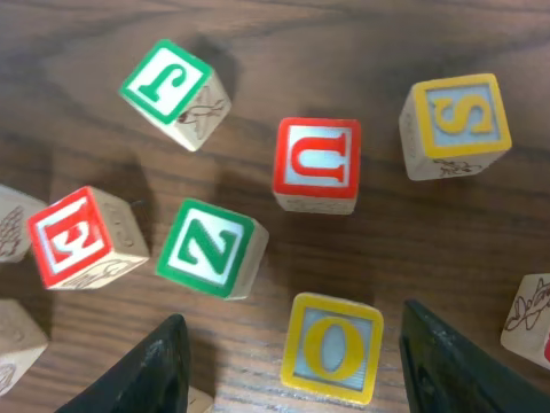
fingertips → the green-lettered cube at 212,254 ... 4.8 centimeters.
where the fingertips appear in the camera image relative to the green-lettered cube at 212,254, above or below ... Below.
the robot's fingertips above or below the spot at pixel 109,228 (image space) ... Below.
